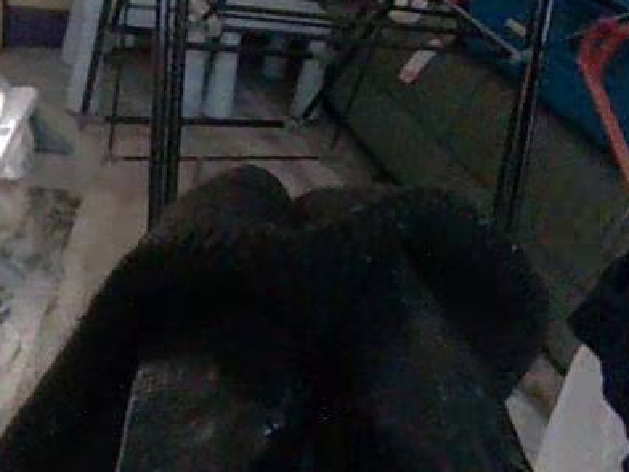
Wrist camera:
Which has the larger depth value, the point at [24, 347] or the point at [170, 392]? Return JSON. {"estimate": "point at [24, 347]"}
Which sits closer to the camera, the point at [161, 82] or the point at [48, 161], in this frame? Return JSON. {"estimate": "point at [161, 82]"}
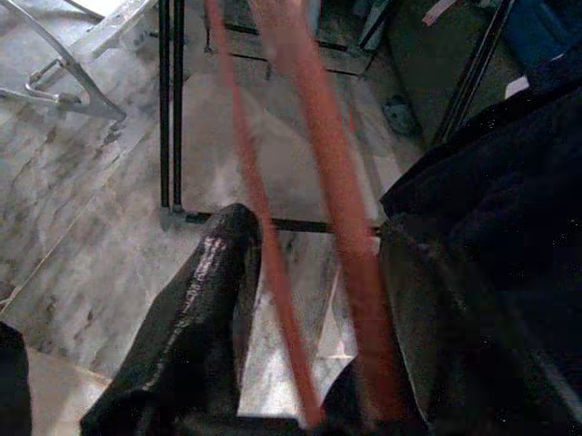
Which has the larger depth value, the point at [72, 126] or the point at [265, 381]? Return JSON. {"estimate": "point at [72, 126]"}
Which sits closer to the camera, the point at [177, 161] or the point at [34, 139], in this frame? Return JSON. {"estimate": "point at [177, 161]"}
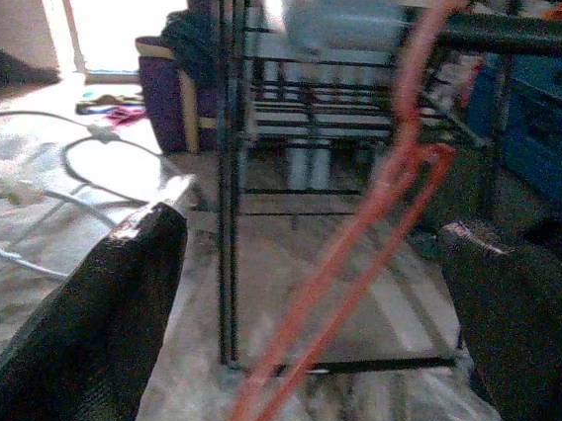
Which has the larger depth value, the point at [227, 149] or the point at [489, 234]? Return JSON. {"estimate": "point at [227, 149]"}
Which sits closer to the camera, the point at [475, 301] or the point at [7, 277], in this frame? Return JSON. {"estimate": "point at [475, 301]"}
